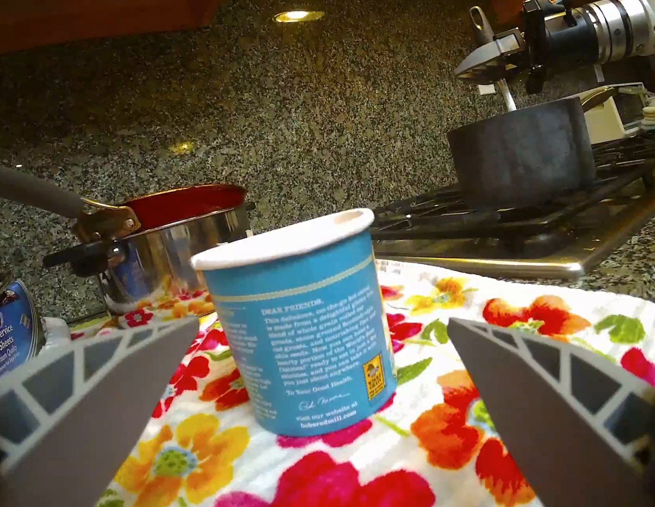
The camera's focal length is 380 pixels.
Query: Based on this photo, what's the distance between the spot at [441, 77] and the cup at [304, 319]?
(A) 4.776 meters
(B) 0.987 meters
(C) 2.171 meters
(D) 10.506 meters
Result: B
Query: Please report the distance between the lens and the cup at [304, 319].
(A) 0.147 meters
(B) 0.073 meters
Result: A
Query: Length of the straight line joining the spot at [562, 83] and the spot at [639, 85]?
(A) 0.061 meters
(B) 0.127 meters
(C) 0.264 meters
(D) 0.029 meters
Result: C
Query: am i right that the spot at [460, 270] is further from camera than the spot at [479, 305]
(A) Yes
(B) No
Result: A
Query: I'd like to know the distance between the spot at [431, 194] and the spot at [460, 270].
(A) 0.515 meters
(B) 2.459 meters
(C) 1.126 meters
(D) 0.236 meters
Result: A
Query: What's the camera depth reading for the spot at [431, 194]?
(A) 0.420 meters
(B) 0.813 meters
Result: B
